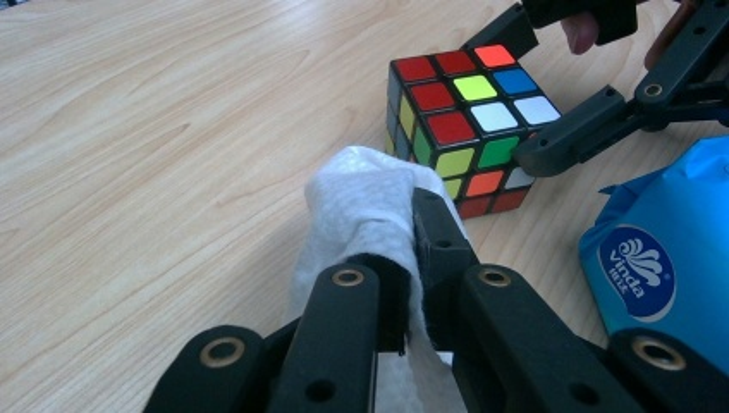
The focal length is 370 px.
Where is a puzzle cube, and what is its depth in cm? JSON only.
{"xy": [470, 105], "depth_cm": 14.7}
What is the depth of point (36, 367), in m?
0.136
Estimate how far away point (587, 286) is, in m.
0.168
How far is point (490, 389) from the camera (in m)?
0.061
